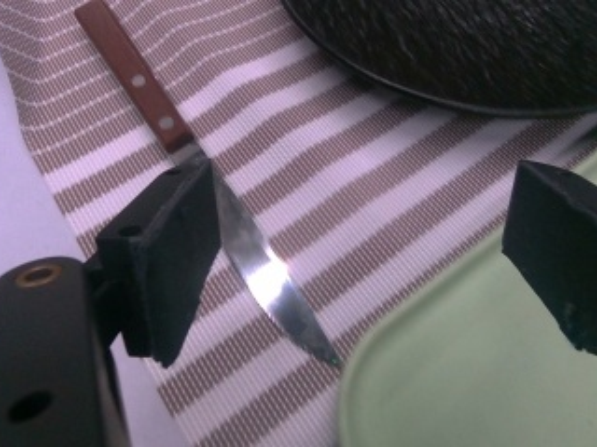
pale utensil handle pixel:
pale utensil handle not found
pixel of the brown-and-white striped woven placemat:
x=390, y=203
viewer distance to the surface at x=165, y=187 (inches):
3.6
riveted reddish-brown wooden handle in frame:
yes
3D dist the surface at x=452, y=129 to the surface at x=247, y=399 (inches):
5.2
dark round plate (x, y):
x=512, y=47
